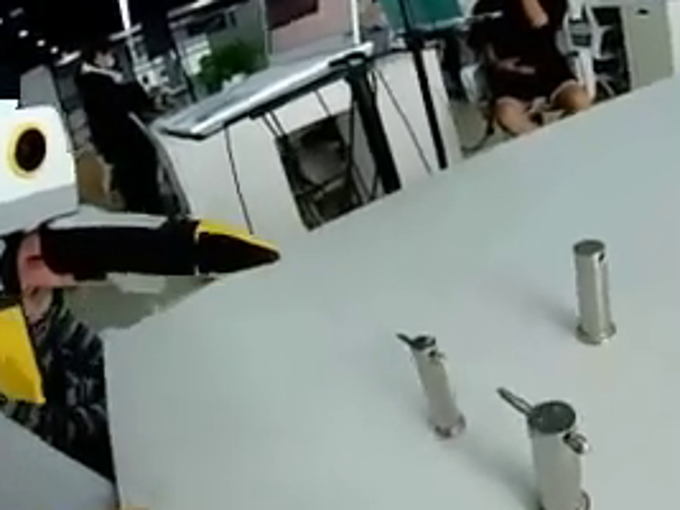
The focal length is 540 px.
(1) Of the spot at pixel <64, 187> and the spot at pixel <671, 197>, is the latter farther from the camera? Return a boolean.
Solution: True
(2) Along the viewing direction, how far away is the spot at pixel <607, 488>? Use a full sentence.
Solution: From the viewpoint of this photo, the spot at pixel <607, 488> is 8.4 inches away.
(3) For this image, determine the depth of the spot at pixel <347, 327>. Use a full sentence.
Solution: The image puts the spot at pixel <347, 327> at a depth of 16.6 inches.
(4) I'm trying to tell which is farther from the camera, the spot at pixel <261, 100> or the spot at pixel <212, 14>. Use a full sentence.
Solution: Ranking the spot at pixel <261, 100> and the spot at pixel <212, 14> by depth, the farther comes out as the spot at pixel <212, 14>.
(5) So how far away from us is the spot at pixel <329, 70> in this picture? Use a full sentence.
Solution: The estimated depth of the spot at pixel <329, 70> from the camera is 25.9 inches.
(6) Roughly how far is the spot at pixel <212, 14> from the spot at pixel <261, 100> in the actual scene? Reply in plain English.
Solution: Straight-line distance, the spot at pixel <212, 14> to the spot at pixel <261, 100>: 189.5 inches.
